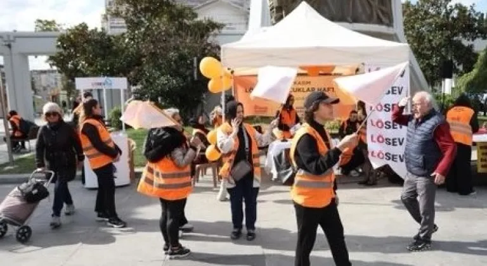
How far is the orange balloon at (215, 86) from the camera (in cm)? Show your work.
Opposite edges: (215, 78), (215, 93)
Physical size ≈ 26.5 cm
Size in pixels = 93 − 78 = 15 px
Focal length ≈ 490 px
Distance = focal length × physical size / size in pixels = 490 × 26.5 / 15 = 865.7 cm
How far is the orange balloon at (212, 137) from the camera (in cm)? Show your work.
Opposite edges: (213, 129), (213, 144)
Physical size ≈ 20.3 cm
Size in pixels = 144 − 129 = 15 px
Distance = focal length × physical size / size in pixels = 490 × 20.3 / 15 = 663.1 cm
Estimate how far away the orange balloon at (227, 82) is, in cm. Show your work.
Opposite edges: (227, 75), (227, 90)
Physical size ≈ 26.9 cm
Size in pixels = 90 − 75 = 15 px
Distance = focal length × physical size / size in pixels = 490 × 26.9 / 15 = 878.7 cm
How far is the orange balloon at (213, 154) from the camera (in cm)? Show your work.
Opposite edges: (212, 145), (212, 161)
Physical size ≈ 21.5 cm
Size in pixels = 161 − 145 = 16 px
Distance = focal length × physical size / size in pixels = 490 × 21.5 / 16 = 658.4 cm
